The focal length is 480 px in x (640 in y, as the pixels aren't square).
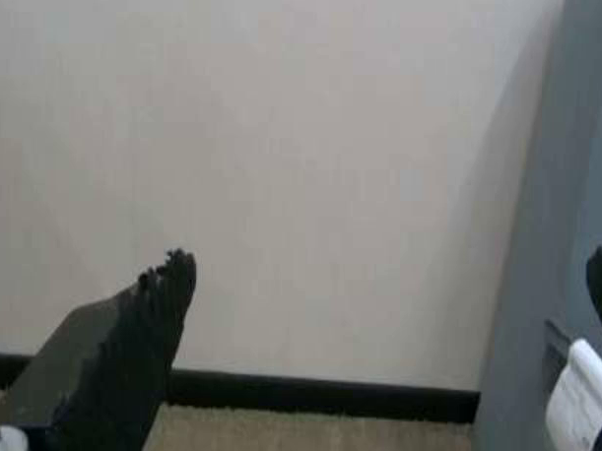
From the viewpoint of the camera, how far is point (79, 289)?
76.2 cm

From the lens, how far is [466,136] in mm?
685

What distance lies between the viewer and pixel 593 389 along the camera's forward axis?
41.9cm

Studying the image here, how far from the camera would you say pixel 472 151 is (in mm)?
691

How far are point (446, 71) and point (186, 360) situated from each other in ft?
1.72

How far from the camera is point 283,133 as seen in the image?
0.69m

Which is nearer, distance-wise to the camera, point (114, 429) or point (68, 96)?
point (114, 429)

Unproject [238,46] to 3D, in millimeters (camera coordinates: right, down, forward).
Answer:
(-78, -174, 656)

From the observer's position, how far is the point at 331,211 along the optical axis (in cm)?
72.1

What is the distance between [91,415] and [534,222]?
0.68 meters

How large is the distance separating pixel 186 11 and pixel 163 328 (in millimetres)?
592

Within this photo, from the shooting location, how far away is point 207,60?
0.66 metres

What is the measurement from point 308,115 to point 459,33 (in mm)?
221

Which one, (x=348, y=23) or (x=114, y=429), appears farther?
(x=348, y=23)

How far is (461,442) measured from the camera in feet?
2.52

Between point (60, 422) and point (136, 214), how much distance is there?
683mm

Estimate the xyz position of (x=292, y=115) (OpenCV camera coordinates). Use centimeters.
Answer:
(-1.0, -11.3, 68.1)

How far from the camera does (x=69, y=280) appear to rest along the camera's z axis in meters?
0.76

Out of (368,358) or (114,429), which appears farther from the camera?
(368,358)

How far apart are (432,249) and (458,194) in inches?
3.01

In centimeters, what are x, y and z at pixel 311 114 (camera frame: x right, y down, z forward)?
(1.7, -11.5, 68.1)
